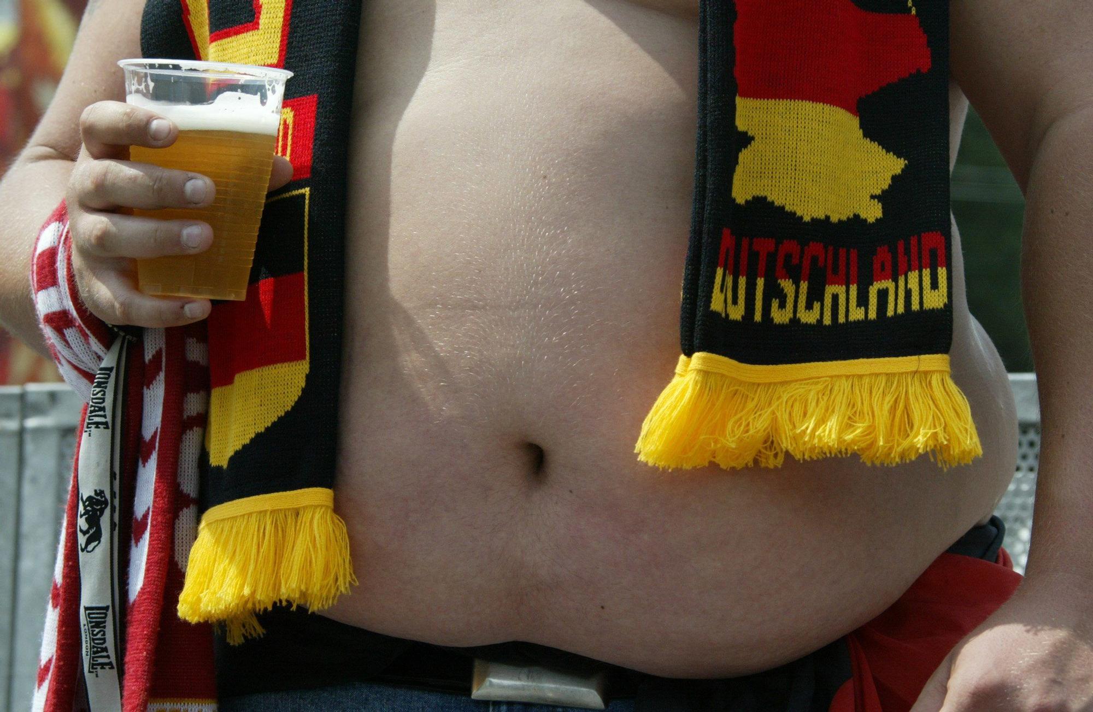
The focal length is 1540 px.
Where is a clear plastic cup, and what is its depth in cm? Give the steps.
Location: (216, 153)
Opposite edges: (210, 63), (210, 297)
Apparent size = 297 − 63 = 234 px
True size ≈ 12.8 cm
Depth = focal length × true size / apparent size = 1540 × 12.8 / 234 = 84.2 cm
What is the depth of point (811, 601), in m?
0.863
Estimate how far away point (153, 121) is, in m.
0.816
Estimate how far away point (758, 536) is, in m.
0.850
